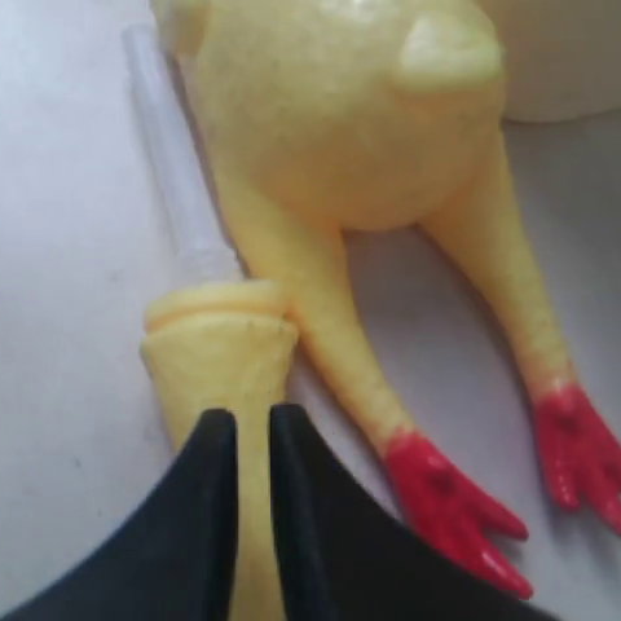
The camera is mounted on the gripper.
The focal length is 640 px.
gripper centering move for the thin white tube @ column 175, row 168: left: 2.3cm, up: 3.7cm
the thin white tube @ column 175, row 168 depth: 20.2cm
